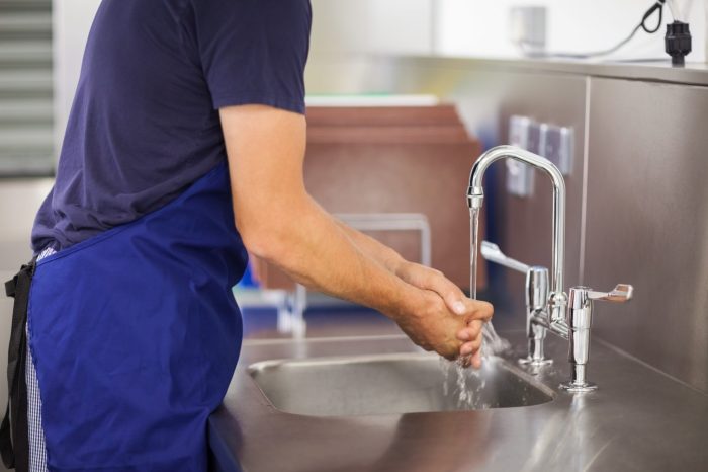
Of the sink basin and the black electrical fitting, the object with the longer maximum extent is the sink basin.
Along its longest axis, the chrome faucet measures 1.1 ft.
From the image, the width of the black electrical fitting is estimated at 0.1 ft.
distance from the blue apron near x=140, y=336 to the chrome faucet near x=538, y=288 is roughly 2.0 ft
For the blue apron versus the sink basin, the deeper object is the sink basin.
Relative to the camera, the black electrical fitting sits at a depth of 7.8 ft.
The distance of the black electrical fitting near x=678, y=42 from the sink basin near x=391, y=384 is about 2.1 ft.
